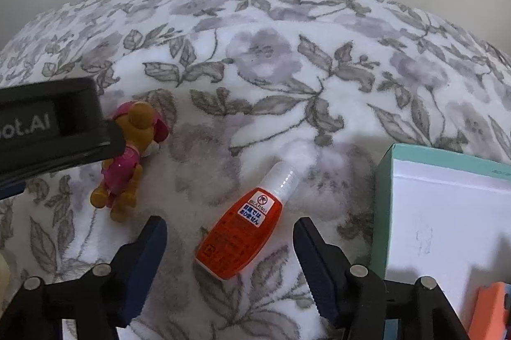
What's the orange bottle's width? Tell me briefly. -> About 0.026m across.
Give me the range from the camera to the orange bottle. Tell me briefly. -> Roughly 0.126m.
